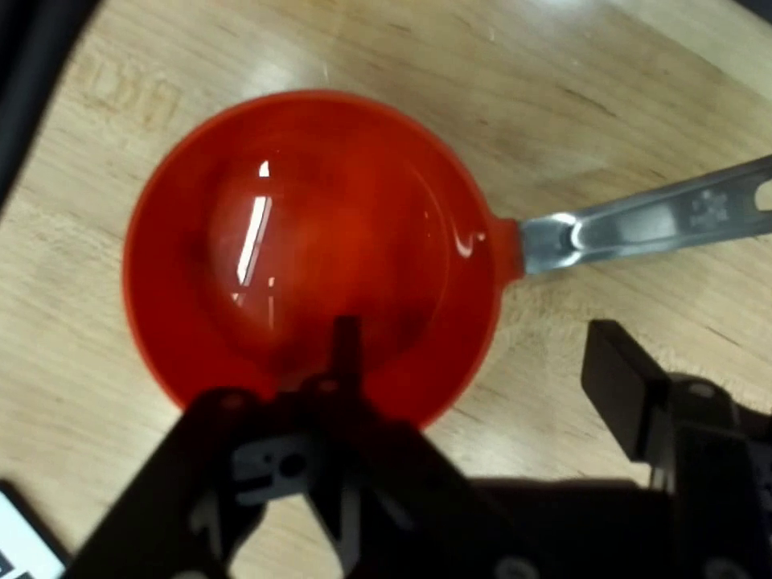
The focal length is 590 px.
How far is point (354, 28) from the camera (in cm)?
17.4
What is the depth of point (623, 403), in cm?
14.5
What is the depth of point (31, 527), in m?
0.194
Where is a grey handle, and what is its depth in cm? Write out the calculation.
Location: (698, 211)
Endpoints: (661, 187), (677, 248)
Size in the image = sqrt((677 - 661)^2 + (248 - 187)^2) = 63 px
Real size: about 1.5 cm
Depth = focal length * real size / size in the image = 590 * 1.5 / 63 = 14.0 cm
